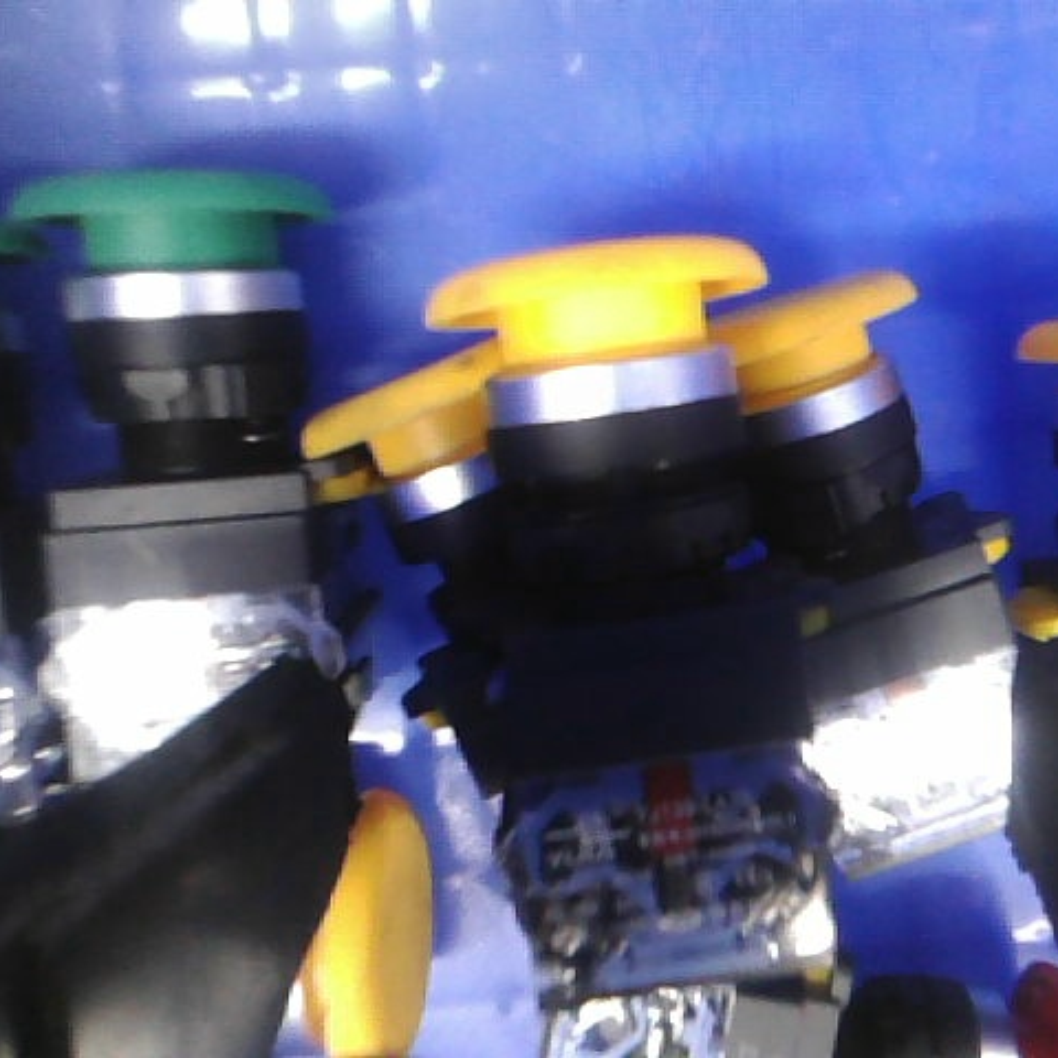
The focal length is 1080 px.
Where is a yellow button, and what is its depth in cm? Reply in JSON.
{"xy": [613, 298], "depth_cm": 11.6}
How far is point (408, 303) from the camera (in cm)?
16.2
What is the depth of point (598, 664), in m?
0.116
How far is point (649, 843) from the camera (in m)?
0.116
